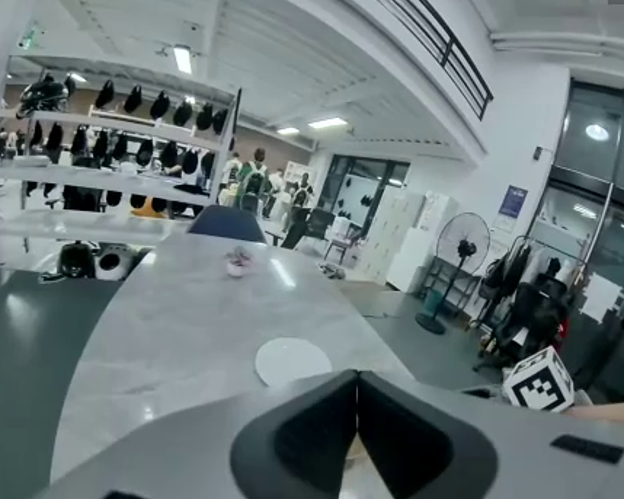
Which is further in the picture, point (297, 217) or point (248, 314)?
point (297, 217)

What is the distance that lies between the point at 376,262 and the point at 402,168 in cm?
216.8

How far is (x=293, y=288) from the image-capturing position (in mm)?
749

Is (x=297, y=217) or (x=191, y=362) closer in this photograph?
(x=191, y=362)

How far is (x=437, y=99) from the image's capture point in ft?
6.604

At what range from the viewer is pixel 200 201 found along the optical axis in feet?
5.665

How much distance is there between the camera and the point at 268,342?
45.5 cm

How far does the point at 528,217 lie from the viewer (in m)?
2.070

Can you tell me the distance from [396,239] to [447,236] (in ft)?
2.791

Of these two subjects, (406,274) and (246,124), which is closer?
(406,274)

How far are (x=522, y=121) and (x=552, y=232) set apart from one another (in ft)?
5.802

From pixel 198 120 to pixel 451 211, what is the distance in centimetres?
350.1

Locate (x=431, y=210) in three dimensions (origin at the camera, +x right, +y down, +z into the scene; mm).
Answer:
(1852, -652, 3104)

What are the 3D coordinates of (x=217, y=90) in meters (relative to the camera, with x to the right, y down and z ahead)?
(-0.780, -1.238, 1.522)

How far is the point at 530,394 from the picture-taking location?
0.458ft

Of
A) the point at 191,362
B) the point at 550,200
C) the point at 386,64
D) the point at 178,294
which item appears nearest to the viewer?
the point at 191,362

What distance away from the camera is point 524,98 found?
206.9 cm

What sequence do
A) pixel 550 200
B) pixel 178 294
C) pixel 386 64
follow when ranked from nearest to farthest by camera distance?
pixel 178 294 < pixel 386 64 < pixel 550 200

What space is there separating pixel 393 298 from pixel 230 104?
3.048 metres

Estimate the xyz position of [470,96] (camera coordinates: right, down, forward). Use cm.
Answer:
(224.8, -239.2, 241.1)

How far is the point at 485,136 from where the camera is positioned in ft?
8.546

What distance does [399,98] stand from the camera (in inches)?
101.55

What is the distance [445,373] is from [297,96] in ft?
15.435
